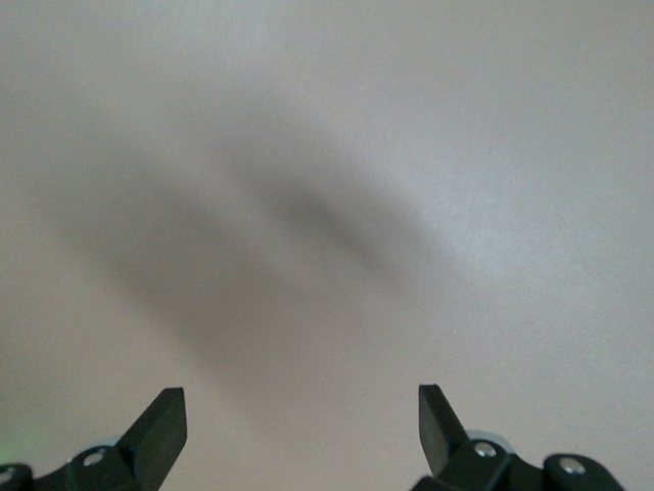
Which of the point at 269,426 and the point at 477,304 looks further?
the point at 269,426

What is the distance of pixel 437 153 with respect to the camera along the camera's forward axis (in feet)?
1.239

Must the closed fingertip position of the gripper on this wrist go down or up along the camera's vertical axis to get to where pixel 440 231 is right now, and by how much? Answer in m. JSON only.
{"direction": "up", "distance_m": 0.075}

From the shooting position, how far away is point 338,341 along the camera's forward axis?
423 millimetres

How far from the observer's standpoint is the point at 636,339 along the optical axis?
364 mm

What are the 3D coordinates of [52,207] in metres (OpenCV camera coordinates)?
(-0.333, -0.048, 0.470)

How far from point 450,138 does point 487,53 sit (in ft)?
0.267

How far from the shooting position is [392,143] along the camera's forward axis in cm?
38.5

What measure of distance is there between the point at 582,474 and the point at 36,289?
58.0cm

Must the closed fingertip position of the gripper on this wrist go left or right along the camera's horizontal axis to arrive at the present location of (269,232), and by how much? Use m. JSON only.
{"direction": "left", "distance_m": 0.054}

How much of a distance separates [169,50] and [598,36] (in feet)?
1.355

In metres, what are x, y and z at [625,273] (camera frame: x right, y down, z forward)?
(0.271, 0.024, 0.358)

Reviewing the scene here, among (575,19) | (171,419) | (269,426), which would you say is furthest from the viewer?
(269,426)

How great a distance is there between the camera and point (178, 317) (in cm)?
46.0

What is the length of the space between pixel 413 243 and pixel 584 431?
0.811 ft

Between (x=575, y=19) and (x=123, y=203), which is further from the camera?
(x=123, y=203)

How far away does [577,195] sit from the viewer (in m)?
0.358

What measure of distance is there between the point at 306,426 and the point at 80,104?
44.4cm

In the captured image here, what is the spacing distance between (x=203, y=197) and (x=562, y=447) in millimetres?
451

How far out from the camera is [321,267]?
419 mm

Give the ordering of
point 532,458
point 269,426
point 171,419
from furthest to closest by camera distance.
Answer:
point 269,426
point 532,458
point 171,419

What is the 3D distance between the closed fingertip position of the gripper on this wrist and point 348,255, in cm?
25.5

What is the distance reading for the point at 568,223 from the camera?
363mm

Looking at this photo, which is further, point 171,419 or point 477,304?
point 477,304

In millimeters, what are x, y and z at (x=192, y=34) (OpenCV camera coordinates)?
(-144, -223, 411)

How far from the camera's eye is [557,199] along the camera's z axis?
0.362 m

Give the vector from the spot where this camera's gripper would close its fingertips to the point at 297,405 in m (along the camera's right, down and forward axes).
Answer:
(-0.025, 0.118, 0.278)
